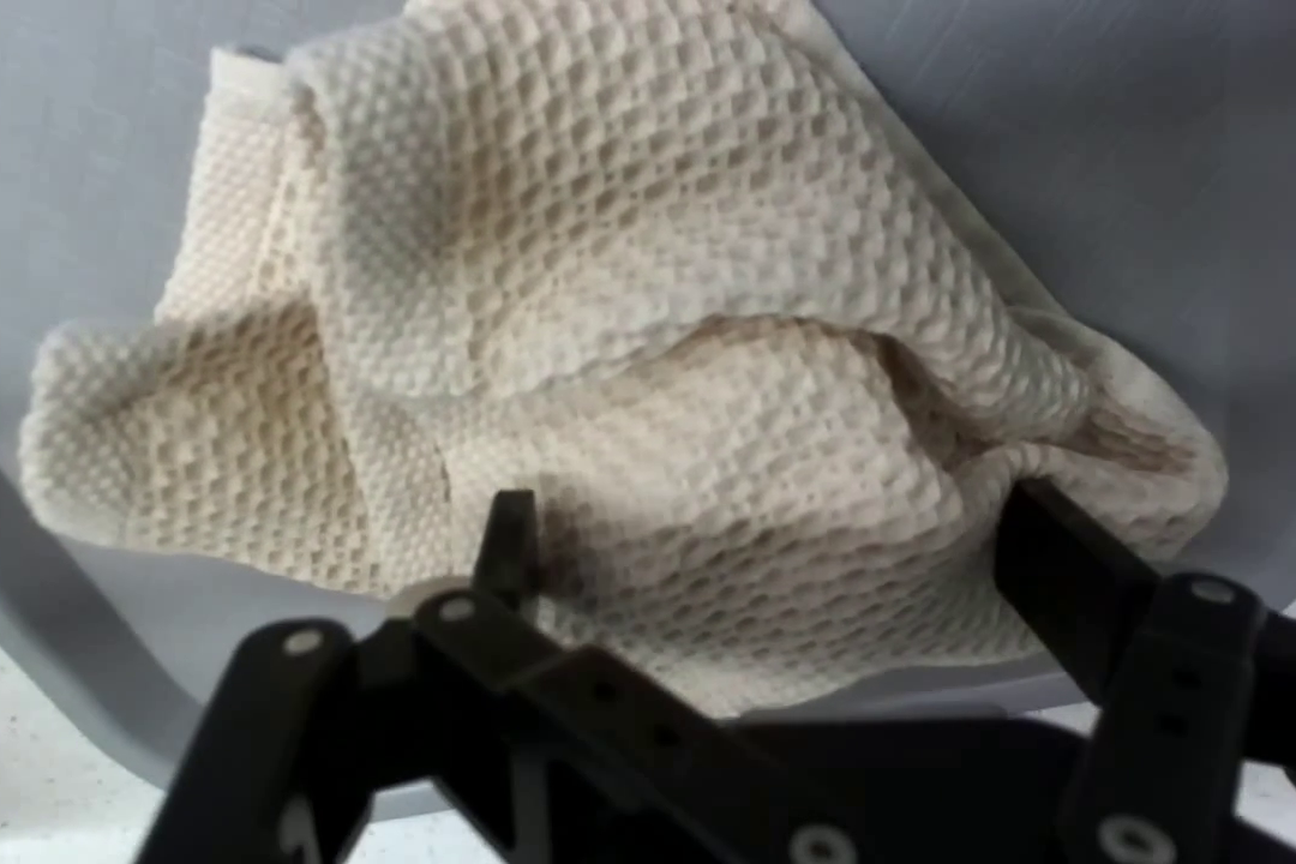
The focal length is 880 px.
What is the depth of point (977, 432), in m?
0.155
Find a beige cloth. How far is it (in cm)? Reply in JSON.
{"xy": [691, 300], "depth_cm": 13.5}
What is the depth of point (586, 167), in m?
0.136
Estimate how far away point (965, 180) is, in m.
0.159
